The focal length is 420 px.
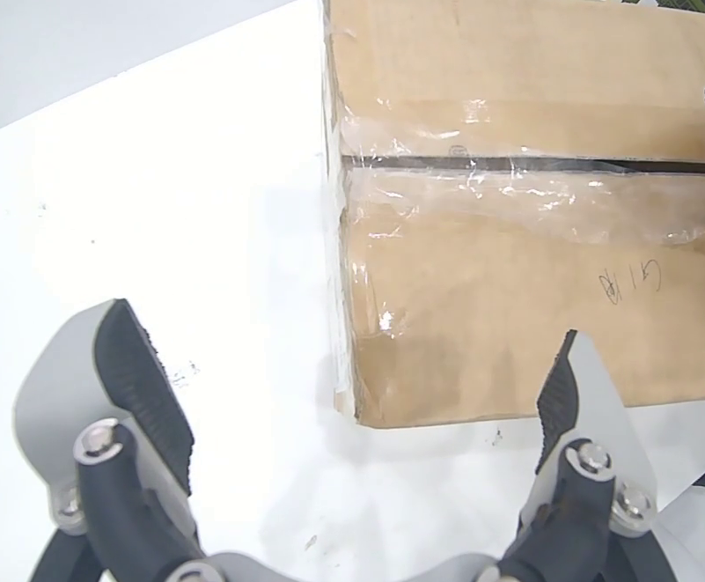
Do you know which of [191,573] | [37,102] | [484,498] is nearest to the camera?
[191,573]

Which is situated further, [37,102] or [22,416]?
[37,102]

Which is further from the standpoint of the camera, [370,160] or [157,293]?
[157,293]

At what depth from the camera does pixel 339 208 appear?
0.208m

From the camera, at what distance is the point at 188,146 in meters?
0.381

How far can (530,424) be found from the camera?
1.157 feet

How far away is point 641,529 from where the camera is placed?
7.2cm

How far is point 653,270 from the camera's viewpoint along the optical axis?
8.25 inches

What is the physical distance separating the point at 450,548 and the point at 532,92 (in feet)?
1.085

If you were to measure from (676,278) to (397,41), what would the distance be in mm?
192

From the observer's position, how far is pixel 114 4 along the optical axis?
3.615 feet

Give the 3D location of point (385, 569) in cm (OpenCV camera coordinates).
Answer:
(2.6, 22.0, 31.8)

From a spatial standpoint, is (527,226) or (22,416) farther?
(527,226)

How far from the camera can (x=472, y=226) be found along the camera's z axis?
0.204 m

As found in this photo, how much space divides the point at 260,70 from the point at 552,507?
0.434 meters

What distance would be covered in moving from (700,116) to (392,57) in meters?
0.181

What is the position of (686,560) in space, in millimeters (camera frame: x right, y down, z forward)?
(529, 424, 604)

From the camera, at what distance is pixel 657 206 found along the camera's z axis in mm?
217

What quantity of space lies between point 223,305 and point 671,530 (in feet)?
3.836

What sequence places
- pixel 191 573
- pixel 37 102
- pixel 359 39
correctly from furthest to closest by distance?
pixel 37 102 > pixel 359 39 > pixel 191 573

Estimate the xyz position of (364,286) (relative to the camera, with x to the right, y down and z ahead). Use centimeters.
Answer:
(0.6, -0.2, 19.1)

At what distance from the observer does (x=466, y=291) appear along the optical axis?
196 mm

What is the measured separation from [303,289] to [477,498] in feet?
0.747
